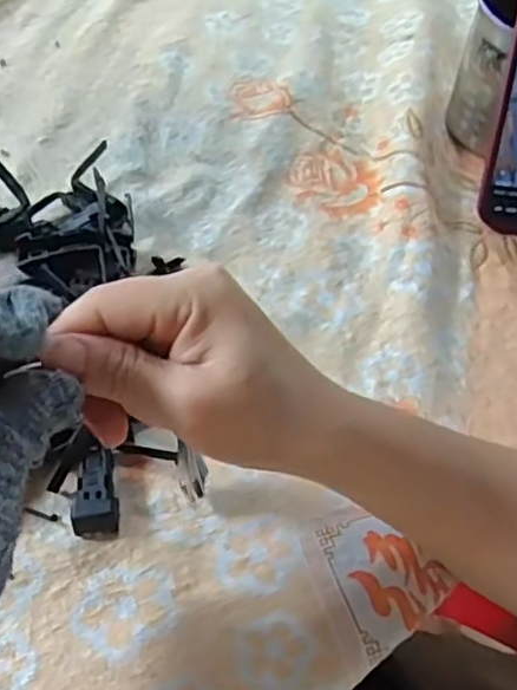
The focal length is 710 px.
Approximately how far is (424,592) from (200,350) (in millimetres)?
163

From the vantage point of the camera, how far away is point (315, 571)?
0.316 metres

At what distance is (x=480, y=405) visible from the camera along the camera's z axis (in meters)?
0.380

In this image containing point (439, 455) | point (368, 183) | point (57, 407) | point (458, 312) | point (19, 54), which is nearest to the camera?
point (57, 407)

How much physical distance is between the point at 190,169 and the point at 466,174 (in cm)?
19.0

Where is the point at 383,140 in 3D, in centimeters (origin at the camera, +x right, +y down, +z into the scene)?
(8.7, -14.1, 51.0)

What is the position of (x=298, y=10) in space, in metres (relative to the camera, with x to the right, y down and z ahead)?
(0.034, -0.279, 0.629)

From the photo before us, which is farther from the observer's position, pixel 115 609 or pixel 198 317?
pixel 115 609

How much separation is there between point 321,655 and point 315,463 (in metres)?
0.107

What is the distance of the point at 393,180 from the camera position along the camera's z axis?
1.561ft

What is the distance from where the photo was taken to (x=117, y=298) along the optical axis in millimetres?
240

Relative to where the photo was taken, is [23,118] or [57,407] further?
[23,118]

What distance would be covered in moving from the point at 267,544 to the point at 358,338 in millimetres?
135

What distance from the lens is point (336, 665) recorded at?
29.1cm

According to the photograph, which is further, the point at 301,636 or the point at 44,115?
the point at 44,115

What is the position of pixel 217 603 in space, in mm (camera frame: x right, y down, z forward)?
(-18, 114, 305)

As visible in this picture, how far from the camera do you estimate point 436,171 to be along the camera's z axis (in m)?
0.492

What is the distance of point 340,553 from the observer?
32.2cm

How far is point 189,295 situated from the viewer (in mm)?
238

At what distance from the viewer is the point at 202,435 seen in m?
0.229

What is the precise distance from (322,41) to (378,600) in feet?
1.496

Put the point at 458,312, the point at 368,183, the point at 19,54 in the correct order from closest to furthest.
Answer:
the point at 458,312
the point at 368,183
the point at 19,54

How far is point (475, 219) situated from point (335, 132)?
0.122 meters
